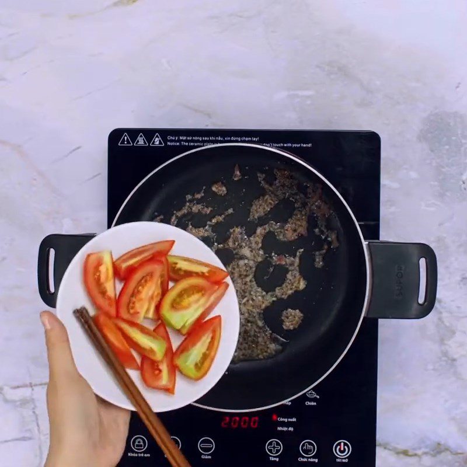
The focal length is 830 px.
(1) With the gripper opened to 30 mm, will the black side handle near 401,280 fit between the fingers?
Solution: no
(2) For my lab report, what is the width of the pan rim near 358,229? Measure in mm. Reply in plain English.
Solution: Looks like 251 mm.
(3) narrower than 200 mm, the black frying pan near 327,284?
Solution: no
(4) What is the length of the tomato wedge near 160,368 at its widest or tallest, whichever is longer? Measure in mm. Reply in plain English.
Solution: Estimated 66 mm.
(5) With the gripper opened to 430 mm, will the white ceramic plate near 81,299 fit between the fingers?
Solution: yes
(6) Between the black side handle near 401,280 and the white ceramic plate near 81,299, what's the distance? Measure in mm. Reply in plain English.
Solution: Roughly 323 mm.
